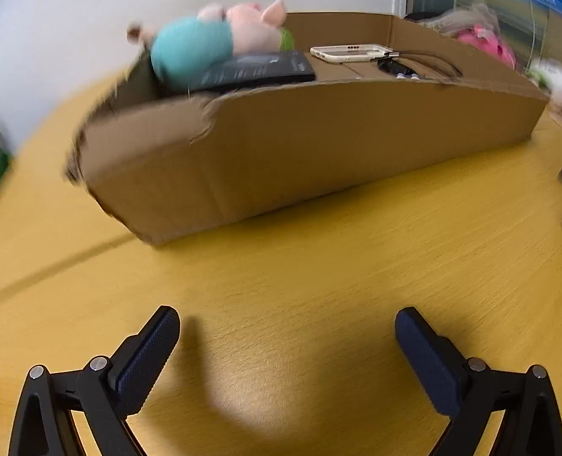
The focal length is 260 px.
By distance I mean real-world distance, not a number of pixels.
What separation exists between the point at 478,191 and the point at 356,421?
18.1 centimetres

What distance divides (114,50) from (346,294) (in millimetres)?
868

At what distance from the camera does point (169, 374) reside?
0.099 metres

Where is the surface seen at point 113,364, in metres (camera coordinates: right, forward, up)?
(-0.056, 0.065, -0.046)

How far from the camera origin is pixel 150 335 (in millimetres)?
84

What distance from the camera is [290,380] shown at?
0.097 metres

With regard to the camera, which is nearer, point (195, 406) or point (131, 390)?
point (131, 390)

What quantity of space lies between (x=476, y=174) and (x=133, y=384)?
0.844ft

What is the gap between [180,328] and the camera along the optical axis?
0.366 ft

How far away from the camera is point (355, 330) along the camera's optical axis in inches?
4.28

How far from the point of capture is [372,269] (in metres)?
0.126

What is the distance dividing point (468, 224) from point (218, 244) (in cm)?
16.0

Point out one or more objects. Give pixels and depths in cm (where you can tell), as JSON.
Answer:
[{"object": "yellow wooden table", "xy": [311, 299], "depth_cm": 11.9}, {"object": "white phone", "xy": [350, 53]}, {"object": "black cable", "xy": [393, 68]}, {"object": "shallow cardboard box", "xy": [291, 148]}]

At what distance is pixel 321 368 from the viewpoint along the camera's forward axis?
0.100 m

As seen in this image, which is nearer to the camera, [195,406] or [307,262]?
[195,406]

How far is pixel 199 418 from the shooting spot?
0.087 m

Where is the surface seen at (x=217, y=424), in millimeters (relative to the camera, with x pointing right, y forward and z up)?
(-28, 85, -84)

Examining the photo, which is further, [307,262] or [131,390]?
[307,262]
